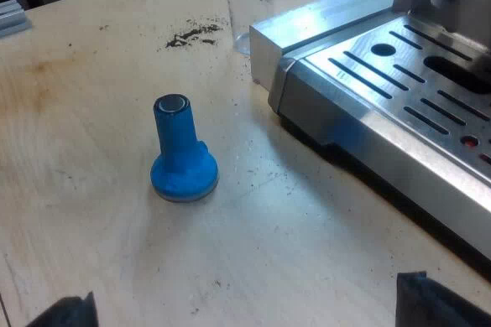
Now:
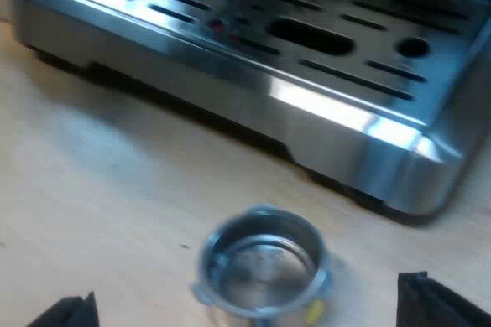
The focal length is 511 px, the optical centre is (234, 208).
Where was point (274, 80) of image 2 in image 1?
out of view
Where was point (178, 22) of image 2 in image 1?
[433, 132]
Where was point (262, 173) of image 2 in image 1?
[476, 295]
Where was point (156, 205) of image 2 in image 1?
[361, 292]
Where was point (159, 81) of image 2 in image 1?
[393, 177]
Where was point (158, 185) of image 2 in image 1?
[366, 274]
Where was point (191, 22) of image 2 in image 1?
[445, 134]
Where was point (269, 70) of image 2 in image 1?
out of view
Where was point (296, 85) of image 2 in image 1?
out of view
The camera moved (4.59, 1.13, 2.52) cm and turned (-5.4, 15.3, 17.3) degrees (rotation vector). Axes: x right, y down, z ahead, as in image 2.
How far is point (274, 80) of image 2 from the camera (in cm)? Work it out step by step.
Match in image 1: out of view, so can't triangulate
Estimated depth ≈ 28.2 cm
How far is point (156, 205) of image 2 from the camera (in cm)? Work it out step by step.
Match in image 1: (361, 292)
Lens distortion: small
Without the rotation = (361, 292) rotated by (5.4, -15.3, -17.3) degrees = (235, 222)
Parallax in x = 235 − 156 = 79 px
Pixels from centre = 235 − 234 = 1 px
Depth = (focal length × move right − pixels from centre × move ahead) ÷ parallax = (511 × 4.59 − 1 × 2.52) ÷ 79 = (2345.49 − 2.52) ÷ 79 = 2342.97 ÷ 79 = 29.7 cm
